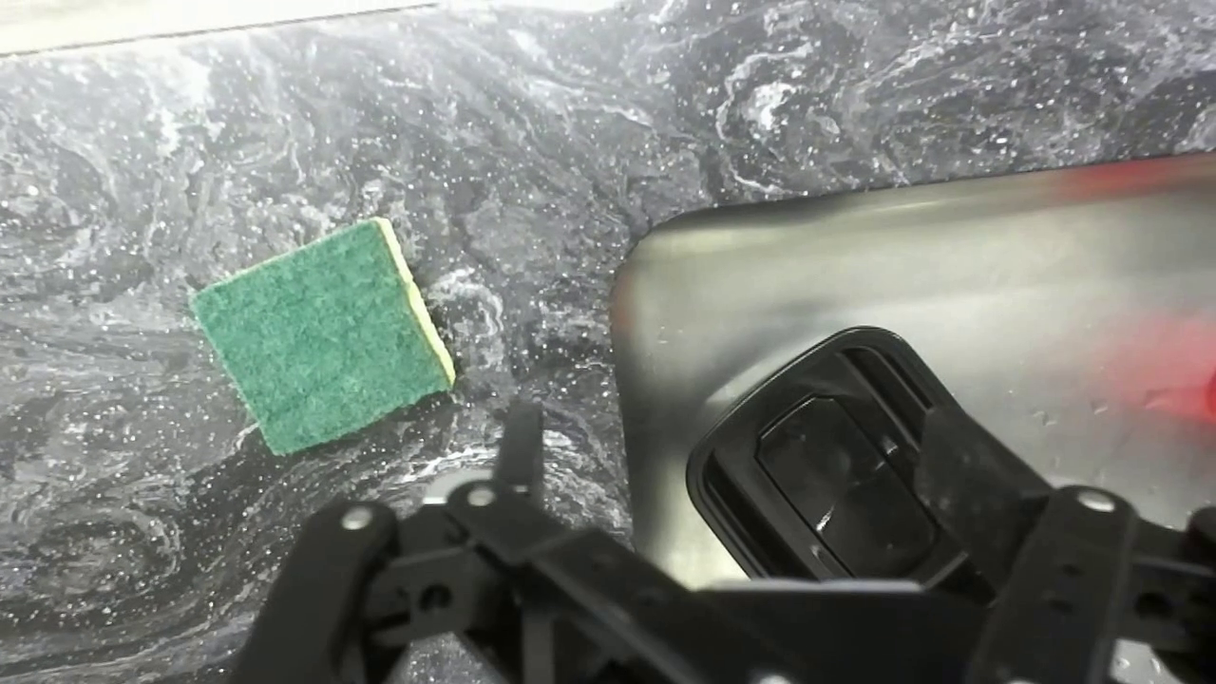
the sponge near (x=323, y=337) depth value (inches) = 10.4
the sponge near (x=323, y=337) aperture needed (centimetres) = 7.8
